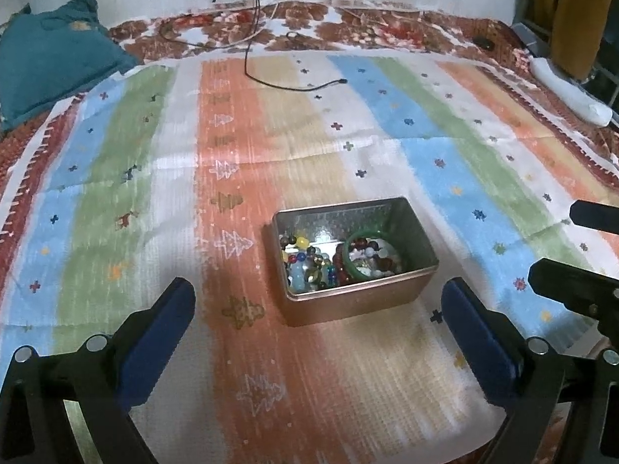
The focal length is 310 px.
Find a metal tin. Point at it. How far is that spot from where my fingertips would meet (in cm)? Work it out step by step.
Where the fingertips would meet: at (316, 276), depth ~ 13.1 cm
Metal tin: at (327, 226), depth ~ 32.4 cm
Forward = object depth - fingertip depth = 32.4 - 13.1 = 19.3 cm
Right of the fingertips ~ 1.1 cm
Down from the fingertips ~ -0.4 cm
Total distance = sqrt(forward**2 + right**2 + down**2) = sqrt(19.3**2 + 1.1**2 + (-0.4)**2) = 19.3 cm
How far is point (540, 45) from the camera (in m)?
0.952
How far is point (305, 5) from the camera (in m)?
0.909
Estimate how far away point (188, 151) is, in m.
0.433
